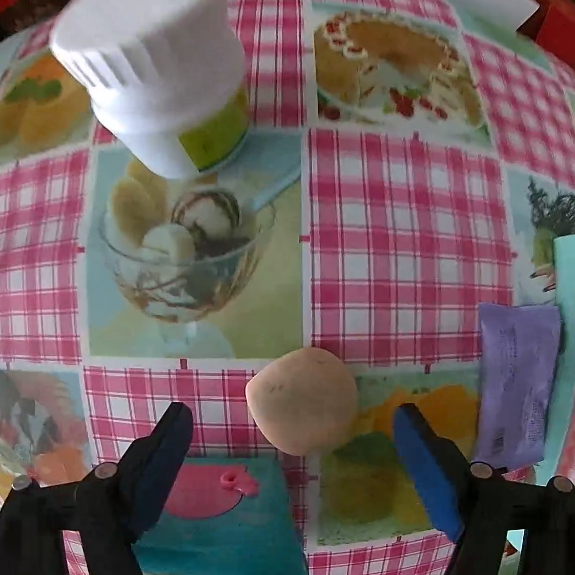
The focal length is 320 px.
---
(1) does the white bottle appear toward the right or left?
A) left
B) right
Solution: A)
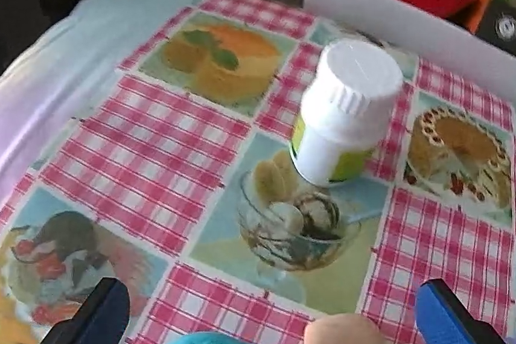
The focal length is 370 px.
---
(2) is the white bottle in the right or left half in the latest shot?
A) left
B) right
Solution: B)
